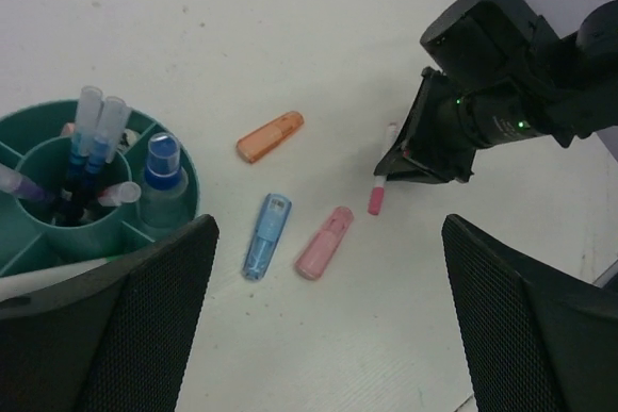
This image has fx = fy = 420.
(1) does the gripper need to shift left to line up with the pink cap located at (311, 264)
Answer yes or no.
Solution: Yes.
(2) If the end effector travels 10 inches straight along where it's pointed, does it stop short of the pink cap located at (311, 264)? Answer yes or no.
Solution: No.
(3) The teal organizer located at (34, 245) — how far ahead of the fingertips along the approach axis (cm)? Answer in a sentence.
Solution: In the gripper's forward direction, the gap from the tips to the teal organizer located at (34, 245) measures 6.4 centimetres.
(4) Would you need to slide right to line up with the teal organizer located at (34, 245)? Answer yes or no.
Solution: No.
